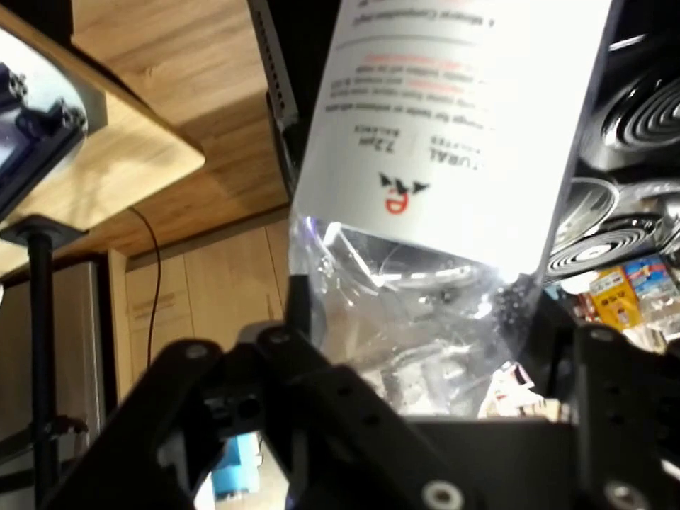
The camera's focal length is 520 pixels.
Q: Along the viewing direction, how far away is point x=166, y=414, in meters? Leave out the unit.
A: 0.093
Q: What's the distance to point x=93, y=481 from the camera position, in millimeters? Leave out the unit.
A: 78
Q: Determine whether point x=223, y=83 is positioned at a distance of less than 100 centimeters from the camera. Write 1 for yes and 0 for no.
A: 0
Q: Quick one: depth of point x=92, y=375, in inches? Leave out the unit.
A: 86.6
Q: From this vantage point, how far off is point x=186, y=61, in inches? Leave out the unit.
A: 66.7
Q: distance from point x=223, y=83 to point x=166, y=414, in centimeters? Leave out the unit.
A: 188.6
